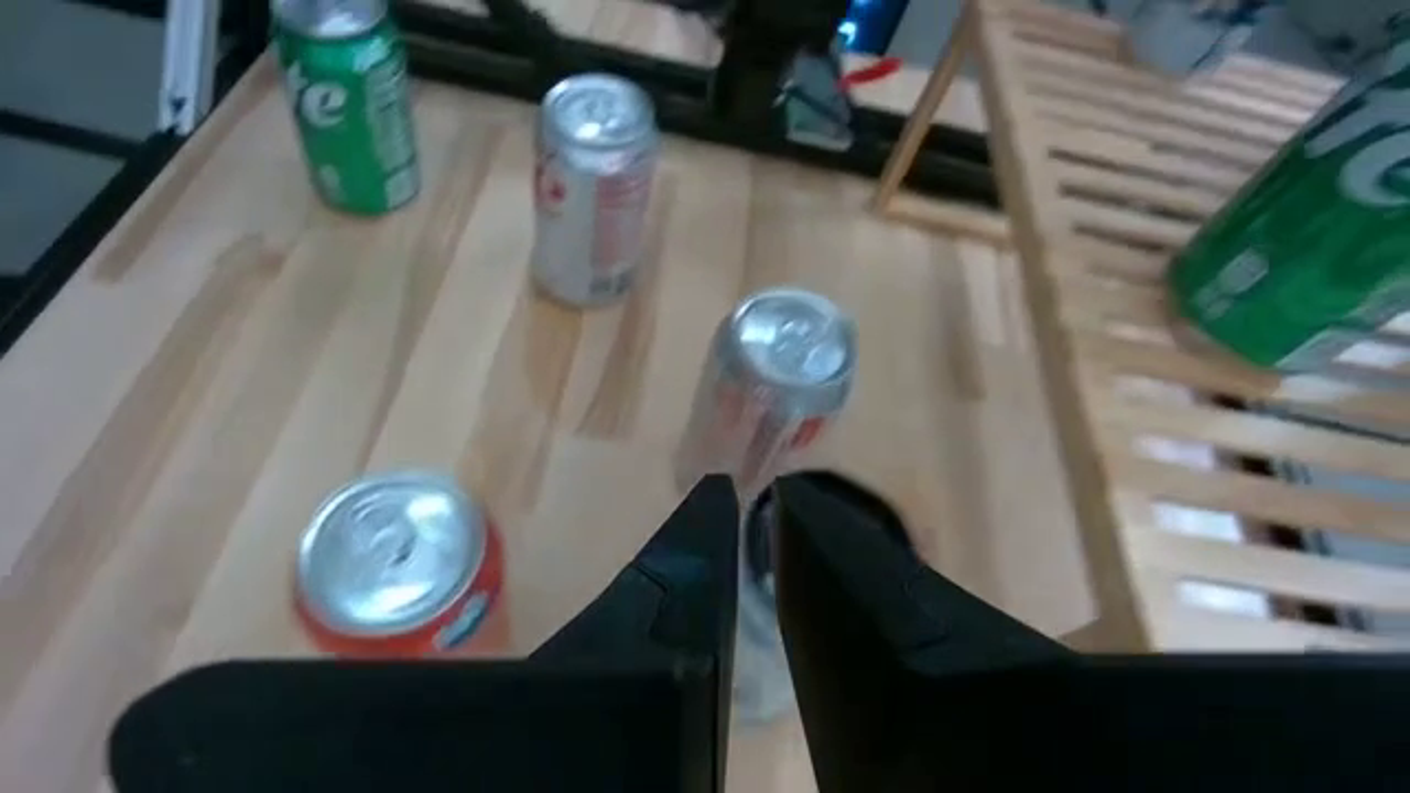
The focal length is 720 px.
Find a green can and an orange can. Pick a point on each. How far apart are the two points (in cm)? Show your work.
Green can: at (1289, 274), depth ≈ 24.9 cm
Orange can: at (399, 576), depth ≈ 21.6 cm
Offset across the image ≈ 31.4 cm
Depth offset = 24.9 − 21.6 = 3.3 cm
Straight-line distance = √(offset across the image² + depth offset²) = √(31.4² + 3.3²) = 31.6 cm
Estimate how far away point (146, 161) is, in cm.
44.0
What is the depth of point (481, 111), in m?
0.529
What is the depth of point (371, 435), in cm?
36.9
